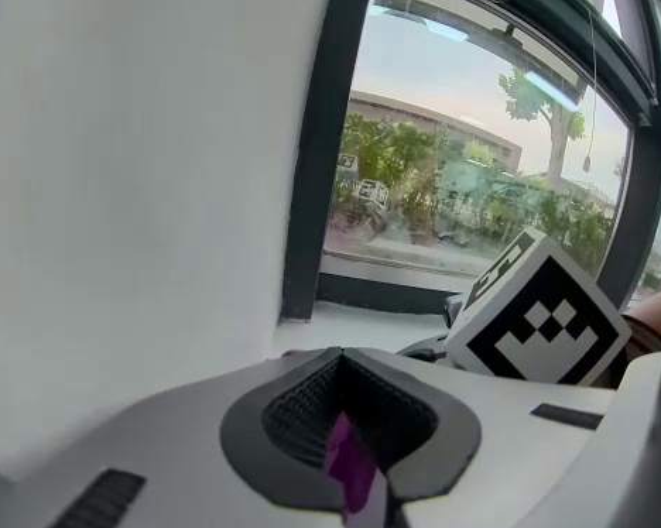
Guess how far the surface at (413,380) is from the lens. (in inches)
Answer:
3 inches
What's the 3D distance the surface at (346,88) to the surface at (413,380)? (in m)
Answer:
0.24 metres
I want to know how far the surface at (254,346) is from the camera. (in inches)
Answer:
7 inches
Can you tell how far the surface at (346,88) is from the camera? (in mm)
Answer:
174 millimetres
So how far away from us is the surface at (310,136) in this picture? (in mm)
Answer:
195 millimetres
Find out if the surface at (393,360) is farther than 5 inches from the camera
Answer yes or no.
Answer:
no
